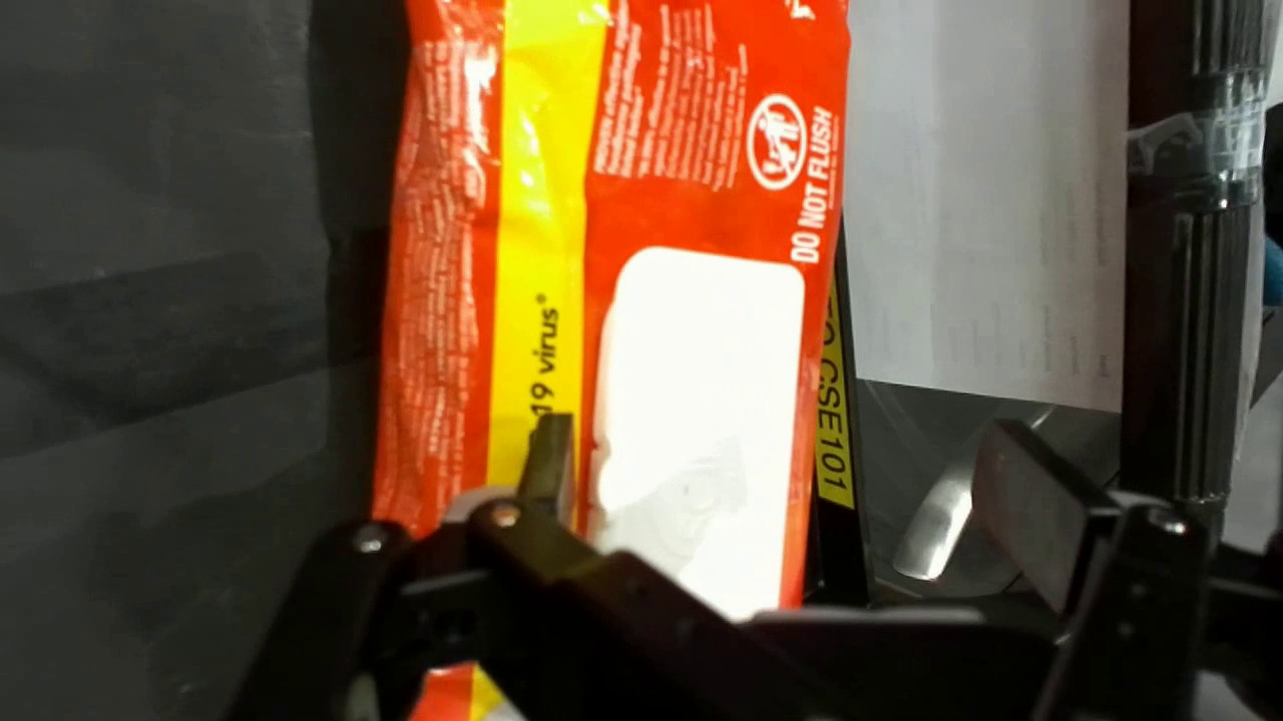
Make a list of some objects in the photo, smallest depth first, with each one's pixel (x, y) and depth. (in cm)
1. red wet wipes pack: [619, 216]; 17.1 cm
2. white paper sheet: [984, 203]; 32.3 cm

